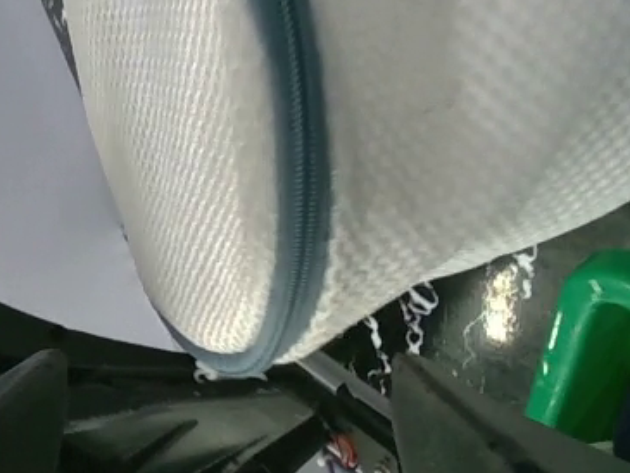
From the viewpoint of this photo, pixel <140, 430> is 20.0cm away.
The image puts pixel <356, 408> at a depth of 54.4cm.
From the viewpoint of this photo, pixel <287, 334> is 14.4cm away.
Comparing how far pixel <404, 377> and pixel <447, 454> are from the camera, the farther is pixel <404, 377>.
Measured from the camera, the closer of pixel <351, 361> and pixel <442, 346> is pixel <442, 346>.
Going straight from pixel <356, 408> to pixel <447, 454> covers 44.5cm.
